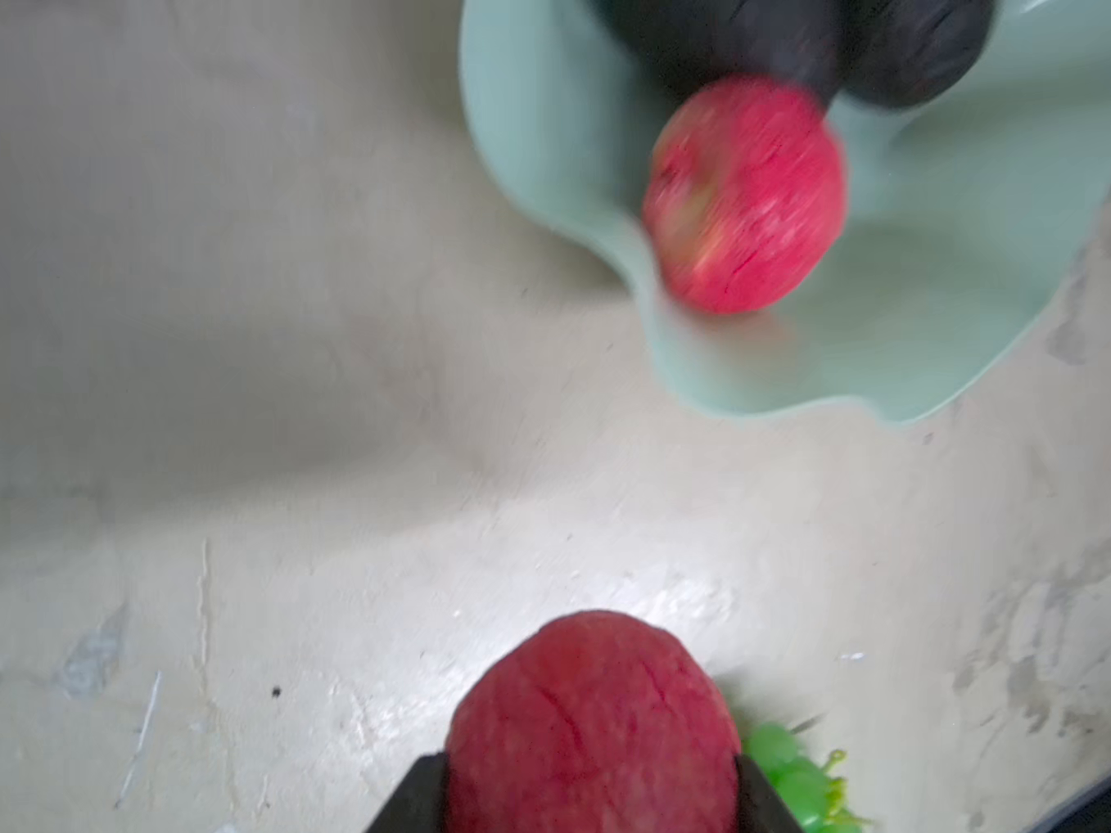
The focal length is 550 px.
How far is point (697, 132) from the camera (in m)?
0.15
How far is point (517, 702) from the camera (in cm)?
9.0
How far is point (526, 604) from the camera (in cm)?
20.0
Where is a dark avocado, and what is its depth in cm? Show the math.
Position in the image: (921, 38)
Edges: (855, 54), (980, 54)
Size in the image = 980 - 855 = 125 px
Real size ≈ 4.2 cm
Distance from the camera = focal length * real size / size in the image = 550 * 4.2 / 125 = 18.5 cm
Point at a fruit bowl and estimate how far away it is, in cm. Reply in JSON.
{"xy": [982, 175], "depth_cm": 20.0}
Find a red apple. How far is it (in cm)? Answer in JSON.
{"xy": [747, 192], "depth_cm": 14.6}
